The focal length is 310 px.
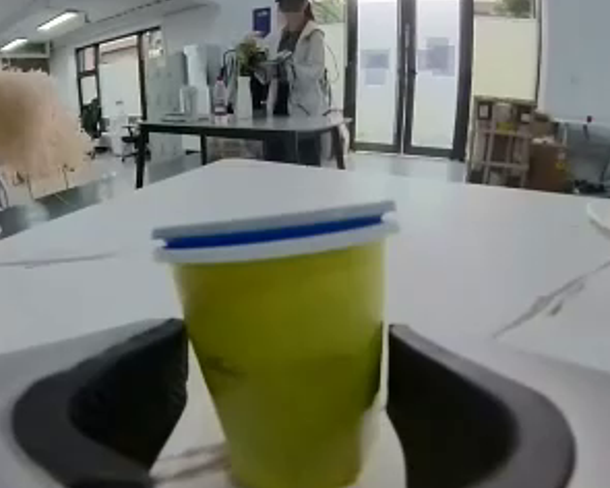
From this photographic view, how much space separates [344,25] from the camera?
3.565 meters

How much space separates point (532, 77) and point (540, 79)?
17.9 cm

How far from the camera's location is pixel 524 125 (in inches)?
89.88

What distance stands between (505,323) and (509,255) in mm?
91

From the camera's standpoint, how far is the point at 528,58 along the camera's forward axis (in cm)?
297.6

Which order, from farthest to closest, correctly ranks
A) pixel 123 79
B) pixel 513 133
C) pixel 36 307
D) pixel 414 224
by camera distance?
pixel 123 79 → pixel 513 133 → pixel 414 224 → pixel 36 307

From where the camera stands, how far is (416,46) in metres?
3.422

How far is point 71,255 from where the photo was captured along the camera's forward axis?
0.757 ft

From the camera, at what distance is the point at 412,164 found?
3747 mm

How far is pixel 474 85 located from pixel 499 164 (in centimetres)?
159.8

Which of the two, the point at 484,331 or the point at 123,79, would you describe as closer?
the point at 484,331

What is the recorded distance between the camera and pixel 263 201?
1.152 feet

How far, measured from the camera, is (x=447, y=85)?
138.78 inches

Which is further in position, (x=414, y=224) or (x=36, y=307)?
(x=414, y=224)

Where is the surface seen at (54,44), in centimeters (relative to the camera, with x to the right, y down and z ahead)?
(-551.0, -407.7, 466.6)

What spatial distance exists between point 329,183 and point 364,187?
4.9 centimetres

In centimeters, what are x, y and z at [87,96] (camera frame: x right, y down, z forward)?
(-462.3, -293.5, 520.3)

